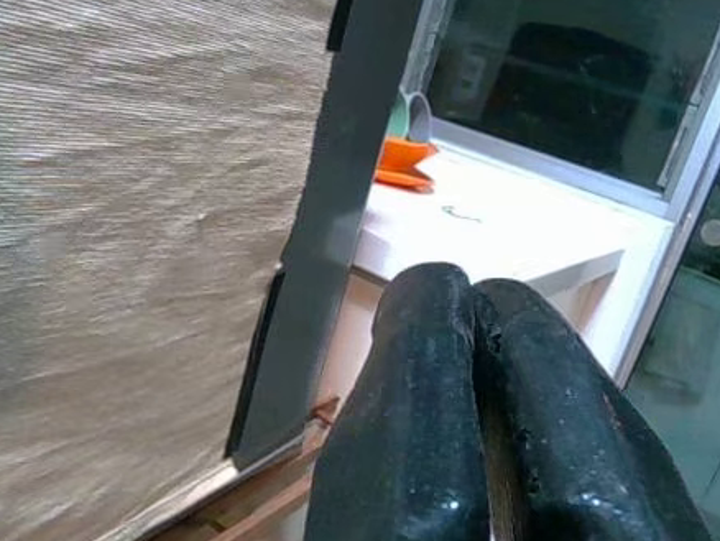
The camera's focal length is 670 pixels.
Distance of point (175,157) from the lens? Answer: 28 centimeters.
Say how far point (170,379) is from point (607,194). Answer: 84 centimeters.
How far is it from point (226,439) over to point (520,352)? Answer: 36 centimeters.
Between point (69,237) and point (605,337), which is nearer the lens? Answer: Point (69,237).
